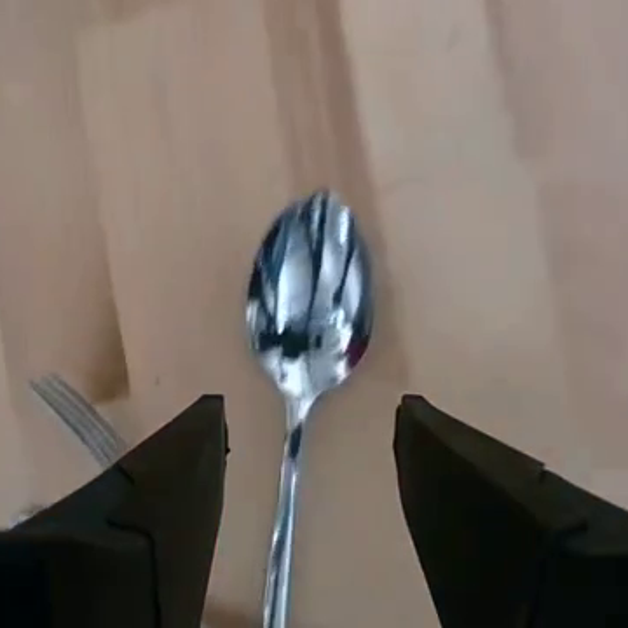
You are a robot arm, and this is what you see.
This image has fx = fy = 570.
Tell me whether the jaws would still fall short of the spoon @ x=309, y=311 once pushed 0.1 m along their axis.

No

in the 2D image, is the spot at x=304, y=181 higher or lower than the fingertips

Higher

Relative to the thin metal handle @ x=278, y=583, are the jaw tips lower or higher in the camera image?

Higher

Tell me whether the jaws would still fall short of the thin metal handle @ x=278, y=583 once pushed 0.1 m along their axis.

No

